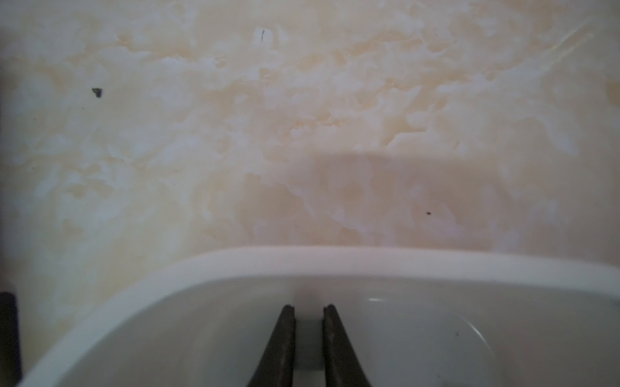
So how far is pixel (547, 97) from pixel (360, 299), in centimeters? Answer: 16.0cm
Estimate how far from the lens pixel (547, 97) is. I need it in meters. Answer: 0.131m
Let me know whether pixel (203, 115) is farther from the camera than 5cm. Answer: yes
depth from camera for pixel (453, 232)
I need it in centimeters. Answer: 11.1cm
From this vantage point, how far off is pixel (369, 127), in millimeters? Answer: 125mm
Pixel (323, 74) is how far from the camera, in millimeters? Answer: 132mm
